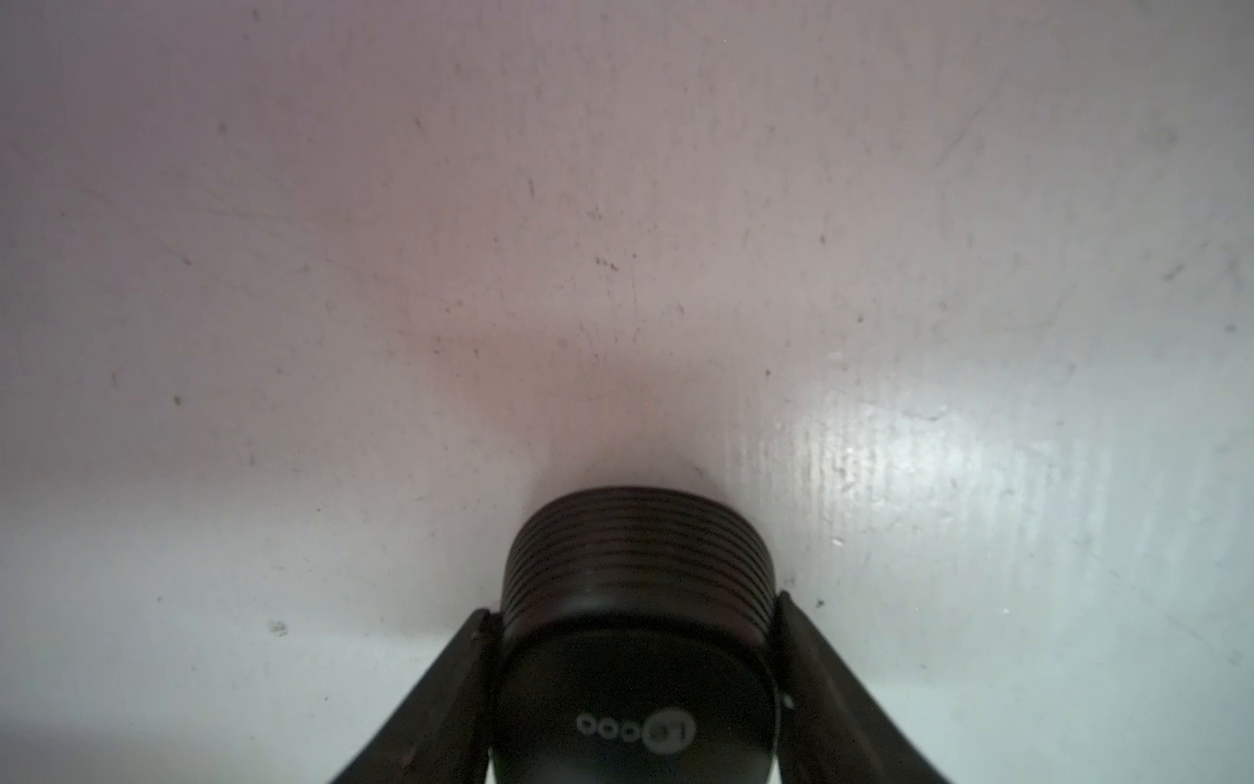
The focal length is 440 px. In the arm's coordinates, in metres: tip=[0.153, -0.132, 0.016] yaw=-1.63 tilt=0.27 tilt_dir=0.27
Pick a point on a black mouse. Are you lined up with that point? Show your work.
Black mouse: at (634, 611)
Where the gripper would land: (629, 633)
Gap right in the image ≈ 0.002 m
Gap up in the image ≈ 0.016 m
Image right, in the arm's axes = (cos(yaw), sin(yaw)) = (cos(-1.63), sin(-1.63)) = (-0.059, -0.998)
Image up, in the arm's axes = (-sin(yaw), cos(yaw)) = (0.998, -0.059)
Move = gap right × image right + gap up × image up = 0.002 × (-0.059, -0.998) + 0.016 × (0.998, -0.059) = (0.016, -0.003) m
Target = tip + move = (0.153, -0.132) + (0.016, -0.003) = (0.169, -0.135) m
Length of the move = √(0.016² + (-0.003)²) = 0.016 m
Lined up (within 0.02 m)? 0.016 < 0.02, so yes
